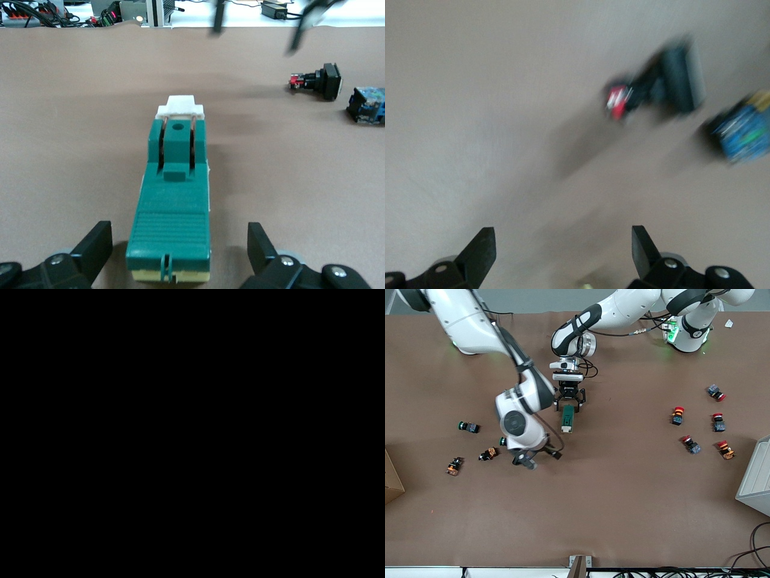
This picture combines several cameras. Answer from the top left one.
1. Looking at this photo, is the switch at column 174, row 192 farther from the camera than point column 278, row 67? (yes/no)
no
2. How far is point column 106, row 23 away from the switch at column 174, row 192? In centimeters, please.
~65.8 cm
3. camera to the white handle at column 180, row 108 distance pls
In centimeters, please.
~19.3 cm
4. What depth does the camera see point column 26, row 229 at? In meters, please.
~0.159 m
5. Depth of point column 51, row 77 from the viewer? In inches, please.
~14.1 in
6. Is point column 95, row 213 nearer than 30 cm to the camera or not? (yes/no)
yes
